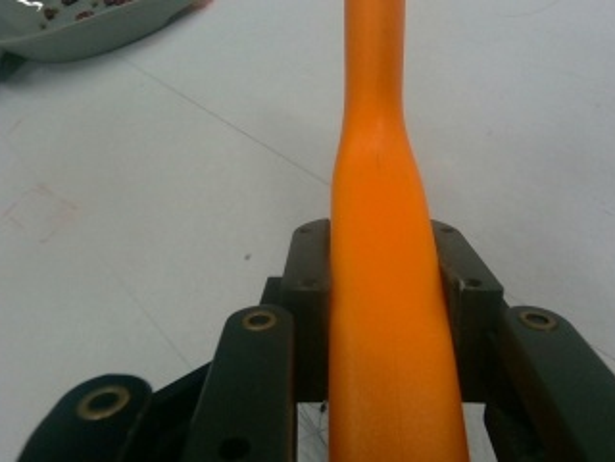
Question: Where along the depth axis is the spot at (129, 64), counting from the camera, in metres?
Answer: 0.292 m

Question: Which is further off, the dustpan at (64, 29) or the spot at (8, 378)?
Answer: The dustpan at (64, 29)

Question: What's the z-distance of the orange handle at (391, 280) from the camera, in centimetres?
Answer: 8.1 cm

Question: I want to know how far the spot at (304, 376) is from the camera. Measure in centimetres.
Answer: 7.9 cm

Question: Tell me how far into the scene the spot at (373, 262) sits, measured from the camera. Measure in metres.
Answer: 0.084 m

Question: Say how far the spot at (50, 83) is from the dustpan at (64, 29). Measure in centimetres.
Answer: 3.9 cm

